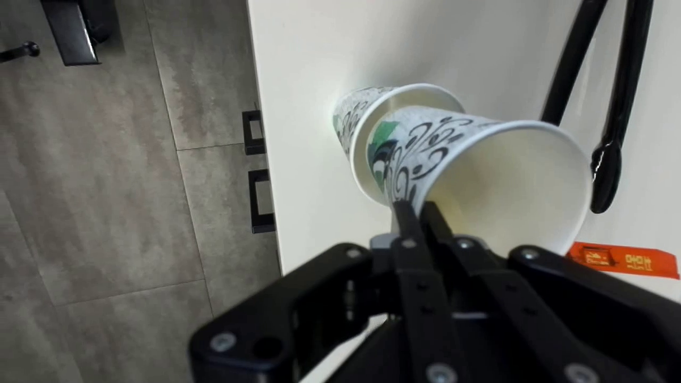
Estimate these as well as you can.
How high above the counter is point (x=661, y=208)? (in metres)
0.000m
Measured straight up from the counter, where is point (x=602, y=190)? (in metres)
0.022m
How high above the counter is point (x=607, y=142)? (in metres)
0.019m
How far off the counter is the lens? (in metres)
0.345m
